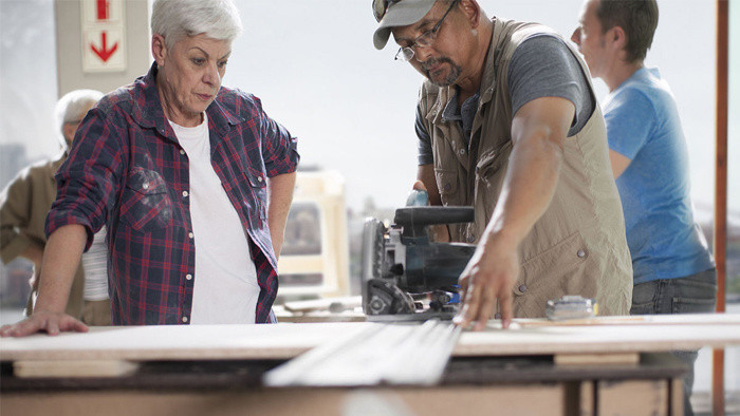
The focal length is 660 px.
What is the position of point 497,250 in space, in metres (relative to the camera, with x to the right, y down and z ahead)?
(0.24, 0.08, 1.25)

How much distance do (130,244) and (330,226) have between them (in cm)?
211

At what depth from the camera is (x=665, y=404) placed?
1.09 m

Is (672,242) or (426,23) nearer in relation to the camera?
(426,23)

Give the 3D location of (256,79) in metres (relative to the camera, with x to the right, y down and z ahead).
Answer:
(-0.66, -0.75, 3.84)

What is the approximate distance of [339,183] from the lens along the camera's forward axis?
3785mm

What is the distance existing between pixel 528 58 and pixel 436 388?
855mm

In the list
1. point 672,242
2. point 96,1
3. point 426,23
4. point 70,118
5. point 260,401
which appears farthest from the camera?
point 96,1

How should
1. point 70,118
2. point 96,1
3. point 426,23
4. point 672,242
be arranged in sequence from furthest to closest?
point 96,1 > point 70,118 > point 672,242 > point 426,23

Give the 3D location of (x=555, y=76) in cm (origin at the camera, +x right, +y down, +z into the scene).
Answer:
(42, -30, 149)

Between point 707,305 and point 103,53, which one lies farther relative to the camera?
point 103,53

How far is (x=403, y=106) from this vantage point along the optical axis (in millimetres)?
3830

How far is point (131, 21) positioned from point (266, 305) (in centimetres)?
213

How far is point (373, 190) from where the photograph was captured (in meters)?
3.89

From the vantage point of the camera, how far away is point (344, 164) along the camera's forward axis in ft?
12.8

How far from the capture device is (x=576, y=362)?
1.13 meters

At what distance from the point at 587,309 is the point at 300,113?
2.74 meters

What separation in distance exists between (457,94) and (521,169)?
640 millimetres

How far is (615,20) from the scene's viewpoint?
2.15m

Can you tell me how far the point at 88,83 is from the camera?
133 inches

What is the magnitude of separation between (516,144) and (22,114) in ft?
9.79

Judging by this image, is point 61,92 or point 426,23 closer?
point 426,23

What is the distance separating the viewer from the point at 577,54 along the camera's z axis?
63.3 inches
